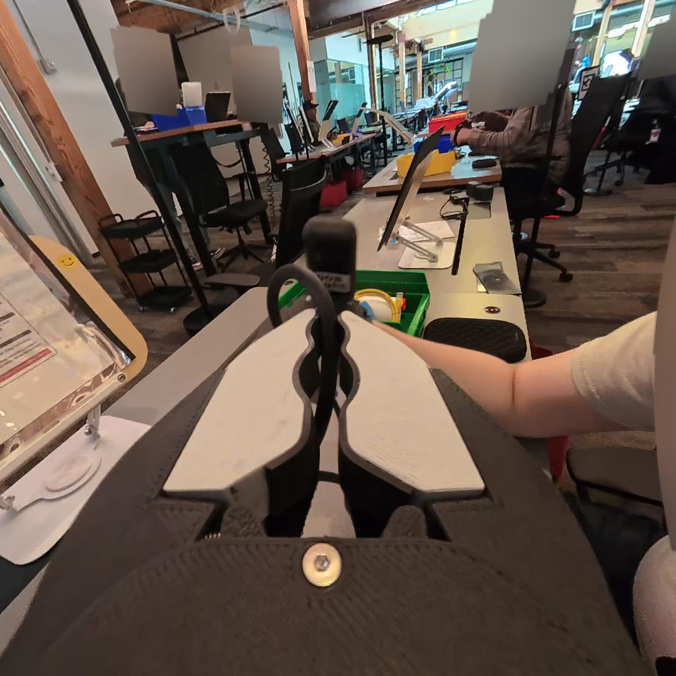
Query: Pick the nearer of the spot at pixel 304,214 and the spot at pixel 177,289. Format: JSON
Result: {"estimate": "spot at pixel 304,214"}
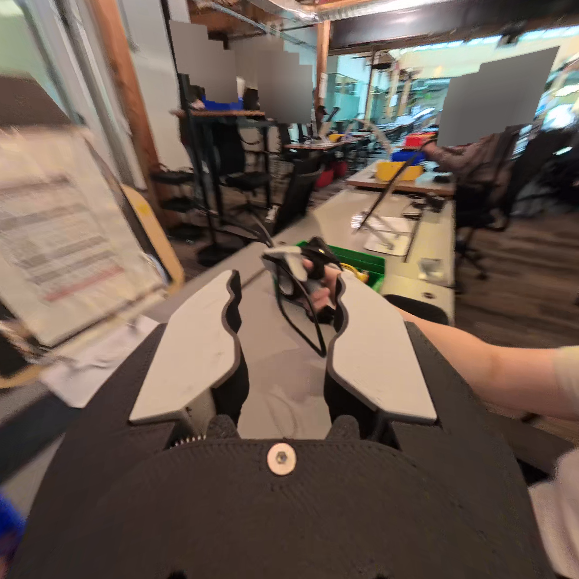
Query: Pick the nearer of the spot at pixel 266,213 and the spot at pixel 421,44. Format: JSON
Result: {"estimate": "spot at pixel 266,213"}
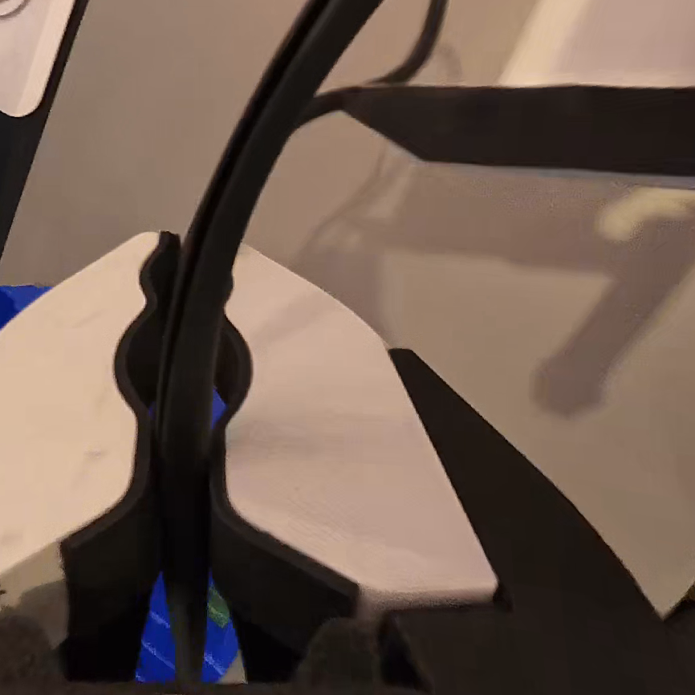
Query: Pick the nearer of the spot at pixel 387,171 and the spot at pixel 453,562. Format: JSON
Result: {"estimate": "spot at pixel 453,562"}
